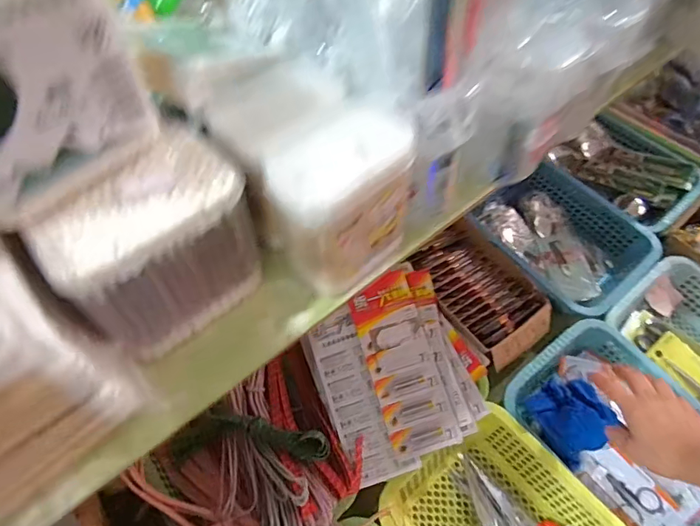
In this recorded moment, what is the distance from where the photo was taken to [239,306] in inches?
9.37

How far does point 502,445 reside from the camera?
2.152 feet

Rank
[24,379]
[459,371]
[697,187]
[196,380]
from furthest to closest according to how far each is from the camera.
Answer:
[697,187] > [459,371] > [196,380] > [24,379]

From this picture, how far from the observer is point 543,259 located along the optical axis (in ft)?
2.64

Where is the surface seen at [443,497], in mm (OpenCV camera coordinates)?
(129, 325, 642)

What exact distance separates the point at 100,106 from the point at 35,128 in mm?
23

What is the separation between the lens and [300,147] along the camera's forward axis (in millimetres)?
204

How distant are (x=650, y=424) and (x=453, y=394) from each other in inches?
8.48

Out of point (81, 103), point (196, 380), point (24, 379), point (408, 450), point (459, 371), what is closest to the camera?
point (24, 379)

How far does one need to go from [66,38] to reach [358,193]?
0.369 ft

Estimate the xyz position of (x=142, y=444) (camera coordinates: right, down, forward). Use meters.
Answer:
(-0.090, 0.079, 0.201)

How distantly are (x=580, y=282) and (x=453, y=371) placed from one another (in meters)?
0.31

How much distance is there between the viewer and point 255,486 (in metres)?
0.57

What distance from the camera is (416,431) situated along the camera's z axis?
1.882 feet

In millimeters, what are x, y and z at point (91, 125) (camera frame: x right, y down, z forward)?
(-95, -50, 170)

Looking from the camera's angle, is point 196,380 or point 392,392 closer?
point 196,380

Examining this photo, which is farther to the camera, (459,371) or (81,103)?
(459,371)

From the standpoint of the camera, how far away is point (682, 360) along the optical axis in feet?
2.33

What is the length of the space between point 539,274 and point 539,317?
105 millimetres

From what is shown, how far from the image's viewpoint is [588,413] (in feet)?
2.00

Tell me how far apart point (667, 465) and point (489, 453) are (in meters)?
0.24

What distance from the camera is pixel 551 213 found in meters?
0.82

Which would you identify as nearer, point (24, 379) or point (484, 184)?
point (24, 379)
